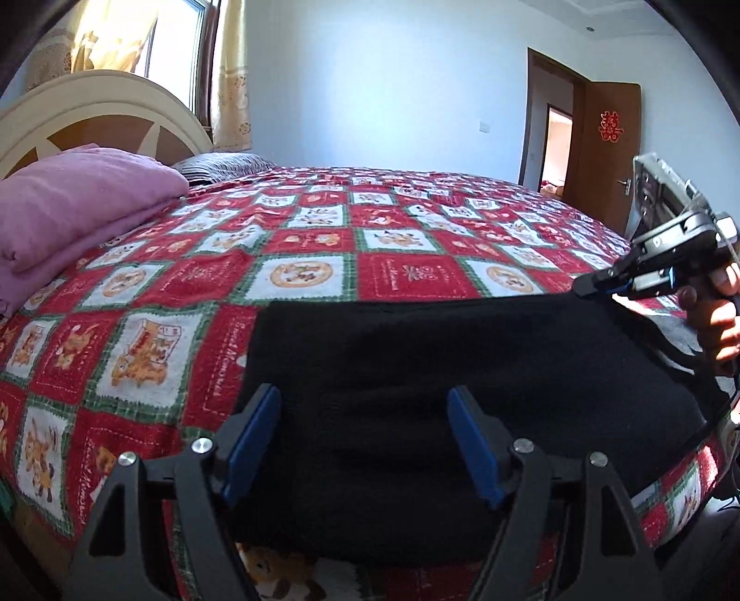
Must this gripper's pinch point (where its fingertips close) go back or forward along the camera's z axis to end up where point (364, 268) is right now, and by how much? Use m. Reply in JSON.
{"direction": "forward", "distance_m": 0.111}

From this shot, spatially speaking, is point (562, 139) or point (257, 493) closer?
point (257, 493)

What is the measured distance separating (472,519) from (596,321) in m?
0.176

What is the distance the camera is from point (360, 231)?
13.17 inches

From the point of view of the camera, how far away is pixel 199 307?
0.600 feet

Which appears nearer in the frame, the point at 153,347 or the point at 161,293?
the point at 153,347

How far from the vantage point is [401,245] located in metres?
0.297

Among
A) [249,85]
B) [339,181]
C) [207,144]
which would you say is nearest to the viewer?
[339,181]

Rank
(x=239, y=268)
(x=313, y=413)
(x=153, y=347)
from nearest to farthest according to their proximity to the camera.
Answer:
(x=313, y=413) → (x=153, y=347) → (x=239, y=268)

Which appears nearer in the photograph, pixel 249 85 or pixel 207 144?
pixel 207 144

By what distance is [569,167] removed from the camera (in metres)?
2.183

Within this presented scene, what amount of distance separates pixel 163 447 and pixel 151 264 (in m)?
0.225

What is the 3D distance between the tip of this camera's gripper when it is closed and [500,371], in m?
0.073

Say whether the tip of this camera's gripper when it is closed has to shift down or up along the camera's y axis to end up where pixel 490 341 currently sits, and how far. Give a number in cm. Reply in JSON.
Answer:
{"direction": "up", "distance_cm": 2.0}

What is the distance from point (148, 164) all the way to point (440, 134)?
2.264 m

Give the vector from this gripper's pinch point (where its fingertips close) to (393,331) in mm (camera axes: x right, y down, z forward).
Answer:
(17, -26, 12)

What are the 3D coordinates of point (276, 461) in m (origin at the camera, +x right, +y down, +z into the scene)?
(-0.033, 0.057, 0.097)

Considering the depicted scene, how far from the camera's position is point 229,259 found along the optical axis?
0.246 metres

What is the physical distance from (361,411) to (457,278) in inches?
6.48

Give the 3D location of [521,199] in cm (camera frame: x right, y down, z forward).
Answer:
(60.6, -44.1, 88.4)

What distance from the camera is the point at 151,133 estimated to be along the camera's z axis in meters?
0.743

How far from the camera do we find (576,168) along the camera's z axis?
208.9 cm

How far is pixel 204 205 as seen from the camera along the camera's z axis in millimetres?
485

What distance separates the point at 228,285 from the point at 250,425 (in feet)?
0.520

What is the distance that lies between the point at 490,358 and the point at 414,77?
2.523 metres

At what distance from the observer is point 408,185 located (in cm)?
75.9

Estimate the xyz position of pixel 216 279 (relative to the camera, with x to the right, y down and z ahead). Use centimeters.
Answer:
(-12.2, -3.1, 21.6)
